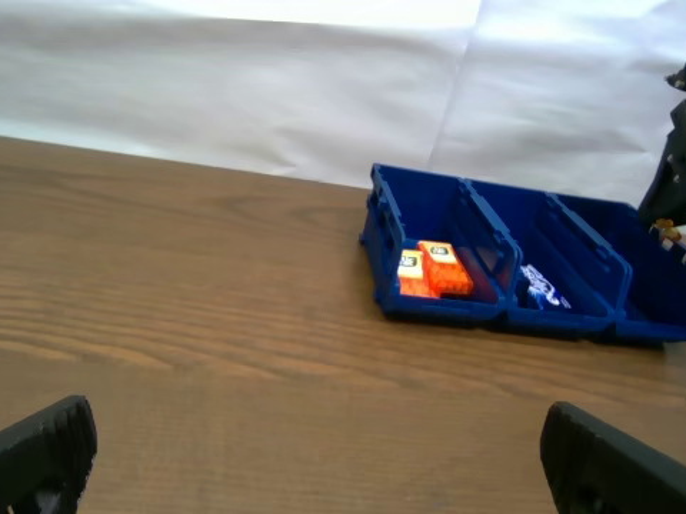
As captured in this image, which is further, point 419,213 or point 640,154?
point 640,154

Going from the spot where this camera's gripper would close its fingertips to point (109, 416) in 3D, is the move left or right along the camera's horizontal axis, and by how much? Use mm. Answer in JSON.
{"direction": "left", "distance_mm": 131}

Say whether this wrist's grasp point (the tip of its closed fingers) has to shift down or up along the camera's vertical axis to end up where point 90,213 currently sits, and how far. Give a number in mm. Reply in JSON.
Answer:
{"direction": "up", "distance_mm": 79}

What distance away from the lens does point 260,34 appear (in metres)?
0.509

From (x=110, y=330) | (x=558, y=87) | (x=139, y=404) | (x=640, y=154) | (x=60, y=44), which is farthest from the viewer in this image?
(x=640, y=154)

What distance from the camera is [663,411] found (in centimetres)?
37.7

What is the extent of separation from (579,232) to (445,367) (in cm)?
20.0

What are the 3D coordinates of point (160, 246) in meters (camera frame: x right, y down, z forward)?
(-0.169, -0.010, 0.417)

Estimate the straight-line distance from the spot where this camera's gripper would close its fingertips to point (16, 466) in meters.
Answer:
0.053

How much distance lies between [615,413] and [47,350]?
0.410 meters

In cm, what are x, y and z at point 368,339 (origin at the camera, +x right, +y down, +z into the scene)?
(1.9, 6.5, 37.2)

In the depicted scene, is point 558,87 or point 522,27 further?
point 558,87

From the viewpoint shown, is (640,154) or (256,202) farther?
(640,154)

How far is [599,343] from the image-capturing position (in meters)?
0.435

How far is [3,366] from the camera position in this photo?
0.273 m

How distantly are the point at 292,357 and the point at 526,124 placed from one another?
445mm

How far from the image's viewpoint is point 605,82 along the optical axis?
581 millimetres

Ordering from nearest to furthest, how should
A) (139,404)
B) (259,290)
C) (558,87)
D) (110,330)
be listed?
(139,404), (110,330), (259,290), (558,87)

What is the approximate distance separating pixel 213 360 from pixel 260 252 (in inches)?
5.86

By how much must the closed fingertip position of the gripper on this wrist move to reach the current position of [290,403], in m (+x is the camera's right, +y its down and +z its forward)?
(-0.028, 0.060, 0.205)

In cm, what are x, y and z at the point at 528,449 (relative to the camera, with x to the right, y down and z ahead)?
(12.2, 12.8, 31.5)

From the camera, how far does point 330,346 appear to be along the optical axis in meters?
0.356

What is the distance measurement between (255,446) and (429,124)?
44.7 centimetres

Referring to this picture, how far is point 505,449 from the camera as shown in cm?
31.0

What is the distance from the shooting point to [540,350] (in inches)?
16.09

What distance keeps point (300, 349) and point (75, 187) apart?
316 mm

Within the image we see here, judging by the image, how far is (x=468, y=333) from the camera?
40.7 cm
